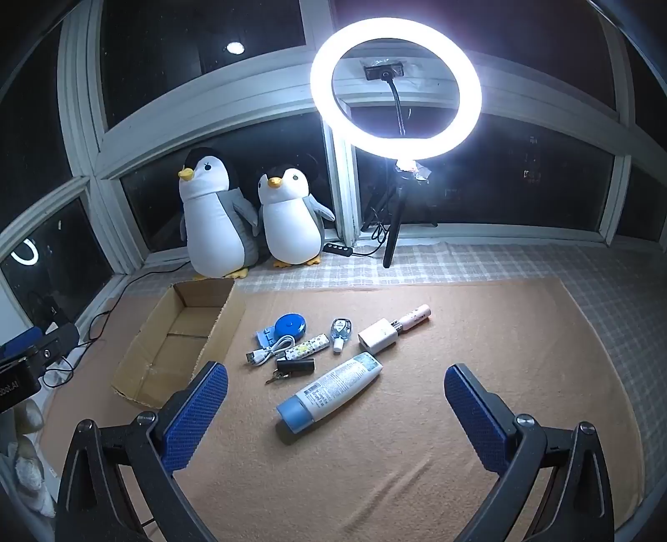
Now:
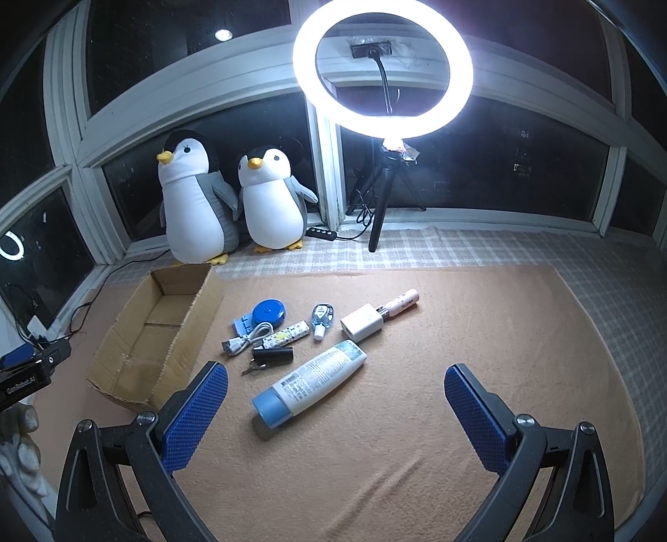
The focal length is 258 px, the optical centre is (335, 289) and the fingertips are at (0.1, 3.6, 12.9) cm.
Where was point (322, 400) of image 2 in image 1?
[342, 407]
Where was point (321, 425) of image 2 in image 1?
[340, 430]
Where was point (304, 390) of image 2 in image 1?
[326, 398]
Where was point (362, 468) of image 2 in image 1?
[376, 468]
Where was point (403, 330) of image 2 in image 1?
[415, 343]
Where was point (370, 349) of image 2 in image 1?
[385, 360]
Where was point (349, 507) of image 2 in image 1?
[365, 504]
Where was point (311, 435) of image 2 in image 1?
[331, 438]
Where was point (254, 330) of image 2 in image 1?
[277, 343]
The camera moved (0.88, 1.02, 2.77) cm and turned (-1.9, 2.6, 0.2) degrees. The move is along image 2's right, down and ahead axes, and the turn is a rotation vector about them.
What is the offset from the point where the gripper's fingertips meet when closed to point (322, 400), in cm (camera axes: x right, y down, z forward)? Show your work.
Match in image 1: (342, 407)
Lens distortion: small
With the camera's turn undone = (342, 407) rotated by (1.9, -2.6, -0.2) degrees = (331, 397)
Parallax in x = 331 - 322 = 9 px, too small to triangulate
Depth ≈ 27.9 cm
Right of the camera ≈ -1.4 cm
Down from the camera ≈ 12.9 cm
From the fingertips = (right, down, depth) - fingertips = (-1.4, 12.9, 27.9) - (0.1, 3.6, 12.9) = (-1.5, 9.3, 15.0) cm
Would the fingertips close on that exact spot? no
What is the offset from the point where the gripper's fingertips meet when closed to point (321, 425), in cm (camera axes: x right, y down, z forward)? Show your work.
Match in image 1: (340, 430)
Lens distortion: too large to triangulate
Depth ≈ 25.6 cm
Right of the camera ≈ -1.5 cm
Down from the camera ≈ 15.0 cm
From the fingertips = (right, down, depth) - fingertips = (-1.5, 15.0, 25.6) - (0.1, 3.6, 12.9) = (-1.6, 11.4, 12.7) cm
Would the fingertips close on that exact spot? no
